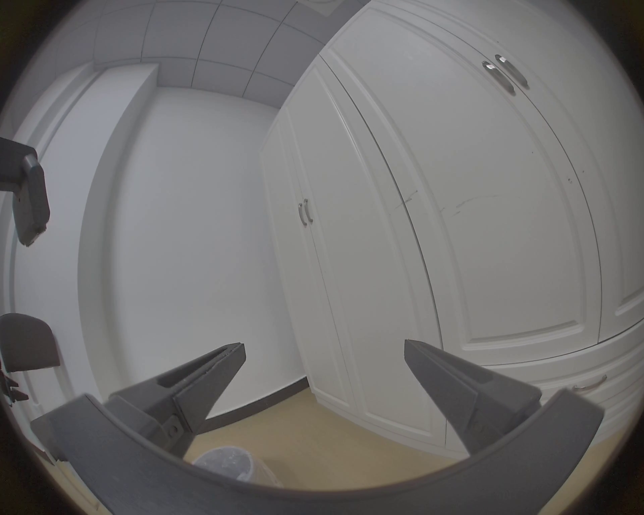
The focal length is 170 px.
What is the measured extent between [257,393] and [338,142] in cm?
140.2

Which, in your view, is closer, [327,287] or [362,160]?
[362,160]

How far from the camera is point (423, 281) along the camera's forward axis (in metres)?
0.386

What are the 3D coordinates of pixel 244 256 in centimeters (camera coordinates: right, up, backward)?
(-51.9, 1.0, -109.5)

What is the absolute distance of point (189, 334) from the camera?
77.8 centimetres

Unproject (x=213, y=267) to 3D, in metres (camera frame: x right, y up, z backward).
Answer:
(-0.672, -0.054, -0.959)

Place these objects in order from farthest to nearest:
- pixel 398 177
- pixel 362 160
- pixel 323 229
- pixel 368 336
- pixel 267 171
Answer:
1. pixel 267 171
2. pixel 323 229
3. pixel 368 336
4. pixel 362 160
5. pixel 398 177

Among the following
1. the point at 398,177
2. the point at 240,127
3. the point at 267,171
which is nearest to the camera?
the point at 398,177

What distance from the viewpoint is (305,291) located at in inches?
31.82

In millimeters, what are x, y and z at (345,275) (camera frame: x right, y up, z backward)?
(81, -60, -596)

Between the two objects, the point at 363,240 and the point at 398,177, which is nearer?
the point at 398,177

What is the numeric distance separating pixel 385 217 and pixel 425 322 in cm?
29.4

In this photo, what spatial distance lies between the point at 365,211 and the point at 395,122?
0.872 feet

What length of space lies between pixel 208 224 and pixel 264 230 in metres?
0.392

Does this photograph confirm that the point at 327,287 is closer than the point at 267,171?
Yes

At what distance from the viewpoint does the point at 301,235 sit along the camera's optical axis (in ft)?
2.556

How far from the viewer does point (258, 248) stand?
1.169 meters

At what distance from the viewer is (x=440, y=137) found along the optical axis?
297mm

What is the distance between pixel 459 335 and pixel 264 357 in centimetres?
107.6

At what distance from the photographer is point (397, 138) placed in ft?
1.233

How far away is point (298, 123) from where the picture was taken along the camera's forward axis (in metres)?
0.700

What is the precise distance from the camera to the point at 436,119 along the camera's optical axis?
0.291 metres

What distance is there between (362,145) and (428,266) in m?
0.394
